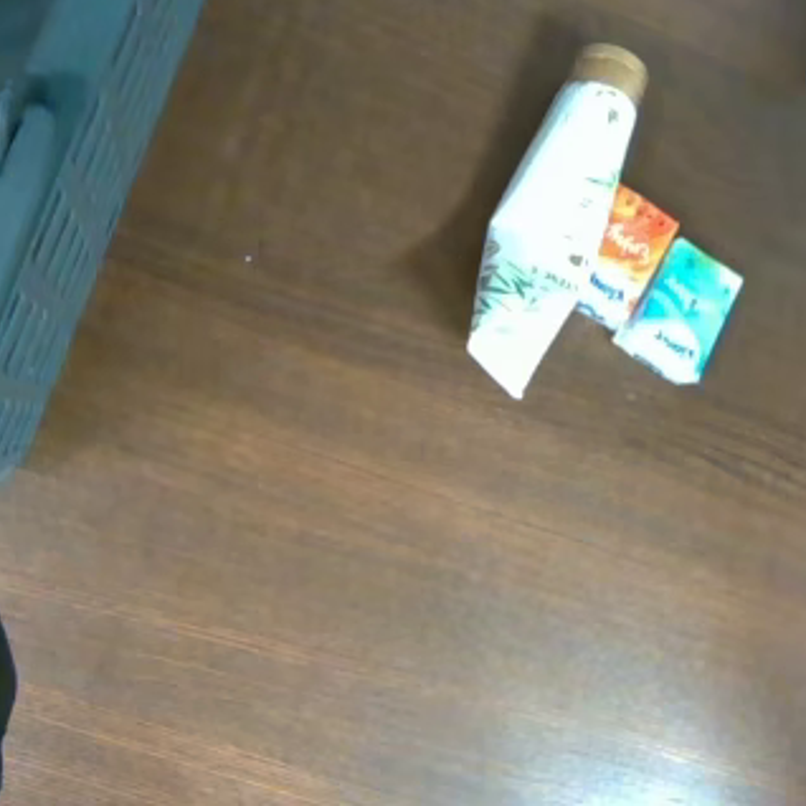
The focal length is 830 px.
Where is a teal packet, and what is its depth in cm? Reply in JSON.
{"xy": [670, 333], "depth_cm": 48.8}
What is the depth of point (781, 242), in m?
0.548
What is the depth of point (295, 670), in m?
0.447
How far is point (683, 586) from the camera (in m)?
0.500
